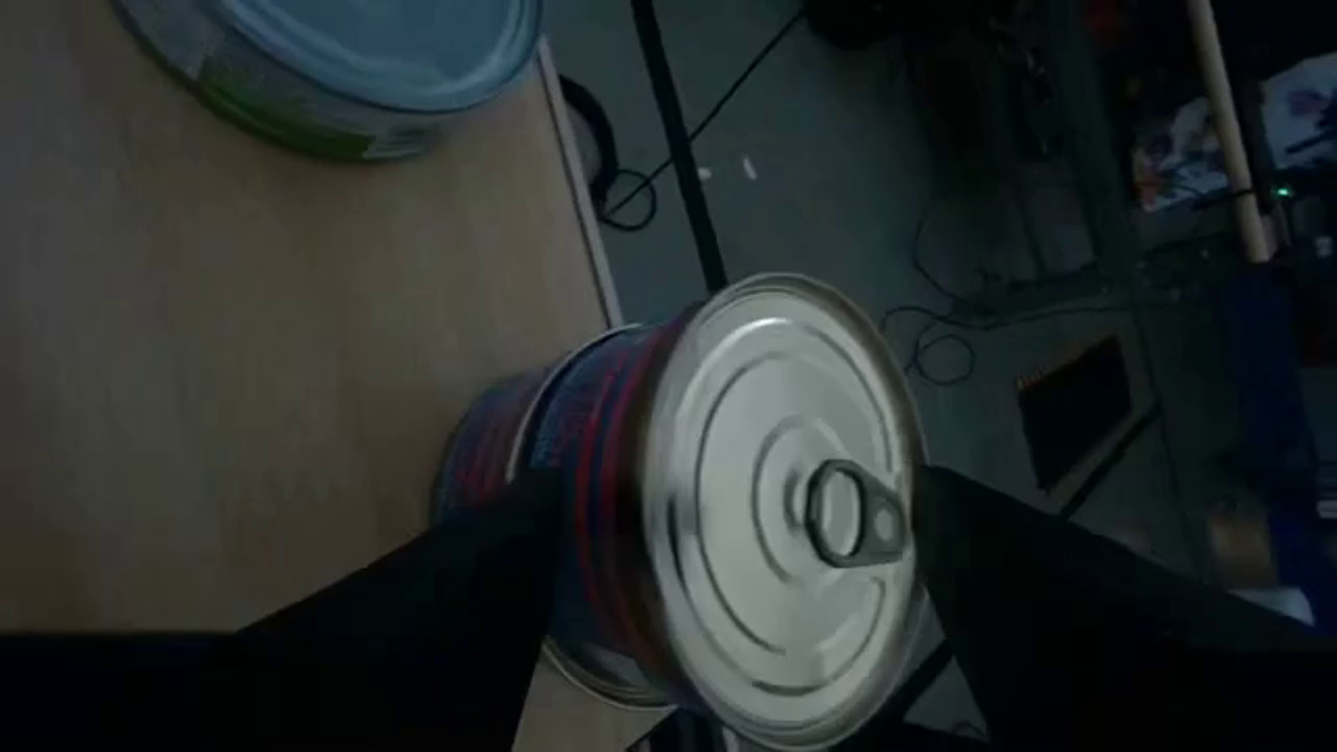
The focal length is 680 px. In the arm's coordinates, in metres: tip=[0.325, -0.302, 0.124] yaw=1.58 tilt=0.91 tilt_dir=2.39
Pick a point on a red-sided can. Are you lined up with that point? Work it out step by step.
Red-sided can: at (730, 521)
Where the gripper would land if lowered straight down: (737, 495)
Error right in the picture ≈ -0.001 m
Error up in the picture ≈ -0.004 m
Picture right, in the arm's axes = (cos(yaw), sin(yaw)) = (cos(1.58), sin(1.58)) = (-0.009, 1.000)
Picture up, in the arm's axes = (-sin(yaw), cos(yaw)) = (-1.000, -0.009)
Move = error right · picture right + error up · picture up = -0.001 · (-0.009, 1.000) + (-0.004) · (-1.000, -0.009) = (0.004, -0.001) m
New position = tip + move = (0.325, -0.302) + (0.004, -0.001) = (0.329, -0.303) m
Length of the move = √(0.004² + (-0.001)²) = 0.004 m
Lined up (within 0.02 m)? 0.004 < 0.02, so yes
